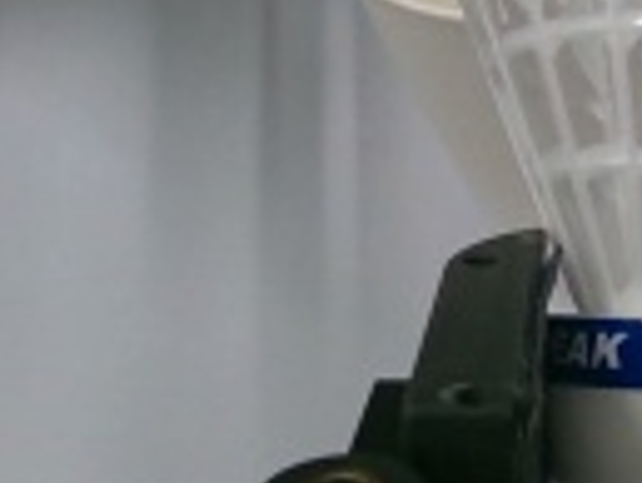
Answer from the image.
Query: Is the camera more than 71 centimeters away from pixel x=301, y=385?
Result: No.
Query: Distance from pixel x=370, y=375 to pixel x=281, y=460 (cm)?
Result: 3.3 centimeters.
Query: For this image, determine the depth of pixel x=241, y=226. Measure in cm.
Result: 33.4 centimeters.
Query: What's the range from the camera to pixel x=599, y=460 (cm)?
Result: 8.2 centimeters.
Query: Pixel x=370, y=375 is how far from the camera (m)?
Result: 0.303 meters.
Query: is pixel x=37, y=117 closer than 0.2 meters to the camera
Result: No.
